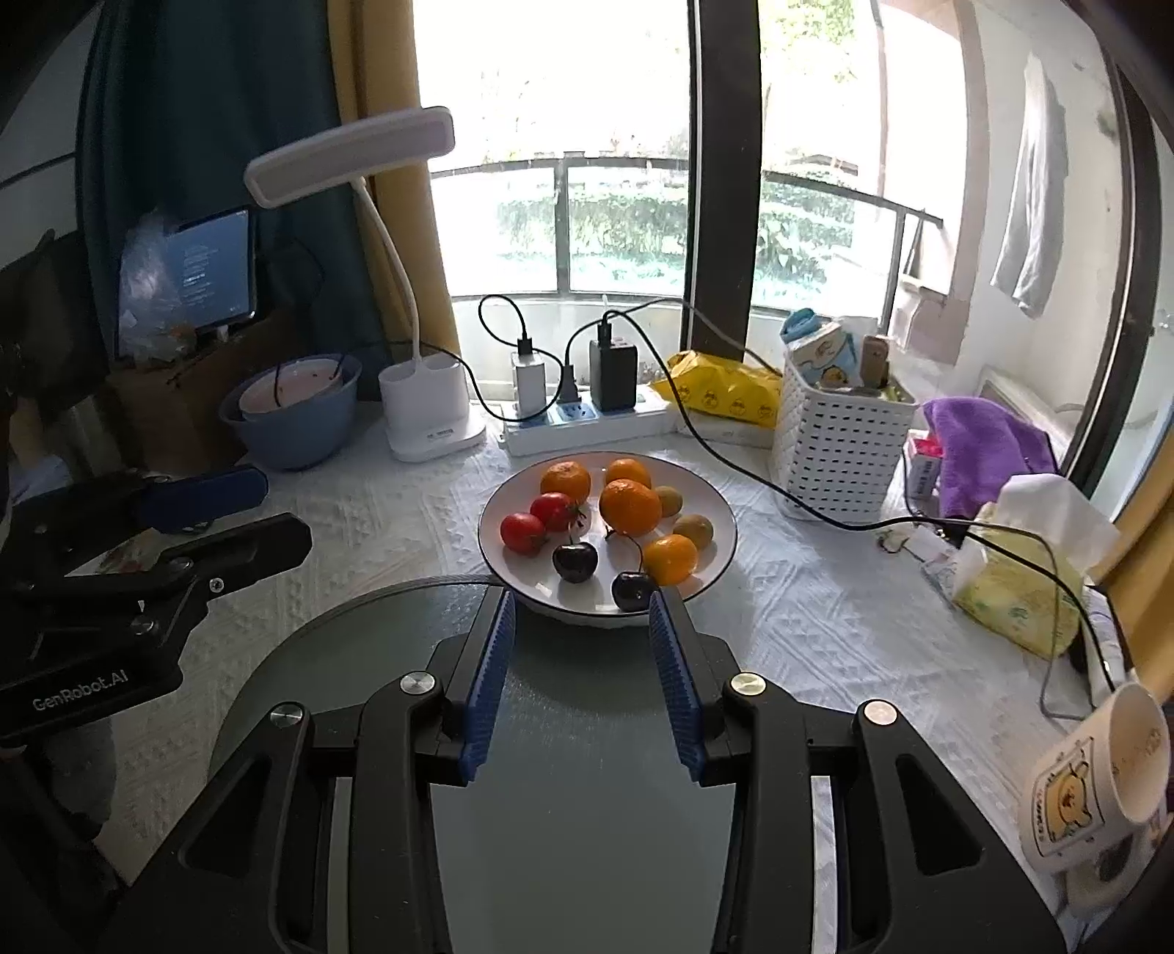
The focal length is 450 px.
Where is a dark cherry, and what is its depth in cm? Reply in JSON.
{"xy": [577, 561], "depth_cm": 27.8}
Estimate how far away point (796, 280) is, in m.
1.830
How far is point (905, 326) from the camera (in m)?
1.554
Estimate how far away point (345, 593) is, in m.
0.287
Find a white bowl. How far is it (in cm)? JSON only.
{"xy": [303, 379], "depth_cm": 43.6}
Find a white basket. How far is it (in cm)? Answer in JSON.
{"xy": [837, 445], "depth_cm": 29.6}
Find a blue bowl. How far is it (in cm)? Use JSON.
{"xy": [299, 435], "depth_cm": 37.2}
